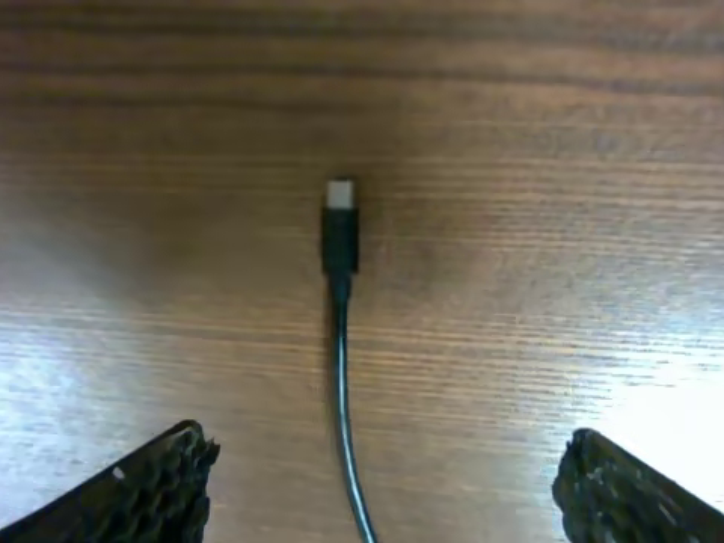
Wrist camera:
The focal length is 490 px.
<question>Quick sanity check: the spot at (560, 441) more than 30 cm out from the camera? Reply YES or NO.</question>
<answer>NO.</answer>
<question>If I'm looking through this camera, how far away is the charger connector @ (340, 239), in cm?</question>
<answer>13.9 cm from the camera.</answer>
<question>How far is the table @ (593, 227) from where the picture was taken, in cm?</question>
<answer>I'd say 12.8 cm.</answer>
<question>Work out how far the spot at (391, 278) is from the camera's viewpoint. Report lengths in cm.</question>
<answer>Depth: 14.3 cm.</answer>
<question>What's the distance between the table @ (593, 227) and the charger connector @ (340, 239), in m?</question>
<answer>Approximately 0.069 m.</answer>
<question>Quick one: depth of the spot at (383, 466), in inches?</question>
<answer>The depth is 6.2 in.</answer>
